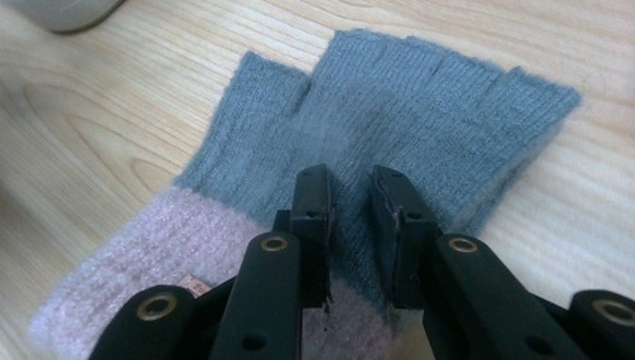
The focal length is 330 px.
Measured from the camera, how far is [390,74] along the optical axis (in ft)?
0.454

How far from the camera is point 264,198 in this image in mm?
116

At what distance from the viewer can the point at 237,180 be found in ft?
0.402

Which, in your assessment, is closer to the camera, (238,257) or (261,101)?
(238,257)

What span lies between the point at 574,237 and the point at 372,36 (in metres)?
0.117

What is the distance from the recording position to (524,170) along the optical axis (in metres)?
0.118

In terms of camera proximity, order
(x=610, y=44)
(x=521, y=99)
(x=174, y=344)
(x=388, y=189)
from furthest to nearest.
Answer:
(x=610, y=44) → (x=521, y=99) → (x=388, y=189) → (x=174, y=344)

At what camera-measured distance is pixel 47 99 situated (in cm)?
17.0

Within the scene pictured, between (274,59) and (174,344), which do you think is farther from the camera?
(274,59)

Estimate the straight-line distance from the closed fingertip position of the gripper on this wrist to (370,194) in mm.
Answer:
11

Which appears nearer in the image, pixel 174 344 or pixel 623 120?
pixel 174 344

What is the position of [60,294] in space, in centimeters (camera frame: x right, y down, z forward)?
(-10.0, 4.5, 12.5)

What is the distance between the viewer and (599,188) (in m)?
0.119

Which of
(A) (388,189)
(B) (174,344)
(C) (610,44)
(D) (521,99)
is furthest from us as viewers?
(C) (610,44)

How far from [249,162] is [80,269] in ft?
0.267

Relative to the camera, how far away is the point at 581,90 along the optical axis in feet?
0.441

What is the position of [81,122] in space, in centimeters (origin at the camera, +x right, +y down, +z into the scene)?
(-11.7, -2.9, 16.1)

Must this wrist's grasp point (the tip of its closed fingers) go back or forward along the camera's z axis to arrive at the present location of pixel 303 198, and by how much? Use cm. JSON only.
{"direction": "back", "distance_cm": 2.9}

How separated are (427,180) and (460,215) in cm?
1.6

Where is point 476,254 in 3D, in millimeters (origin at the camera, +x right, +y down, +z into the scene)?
(33, 15, 67)

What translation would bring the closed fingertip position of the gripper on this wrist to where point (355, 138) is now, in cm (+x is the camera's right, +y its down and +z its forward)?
(0.6, -2.2, 1.1)

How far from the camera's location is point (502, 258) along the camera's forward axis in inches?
4.49

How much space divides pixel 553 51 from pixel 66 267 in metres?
0.228

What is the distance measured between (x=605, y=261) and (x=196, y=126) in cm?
16.8

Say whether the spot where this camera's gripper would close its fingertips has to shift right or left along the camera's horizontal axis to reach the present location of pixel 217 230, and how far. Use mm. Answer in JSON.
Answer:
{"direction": "left", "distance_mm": 43}

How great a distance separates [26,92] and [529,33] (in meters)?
0.256

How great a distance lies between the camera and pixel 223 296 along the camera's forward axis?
0.067m
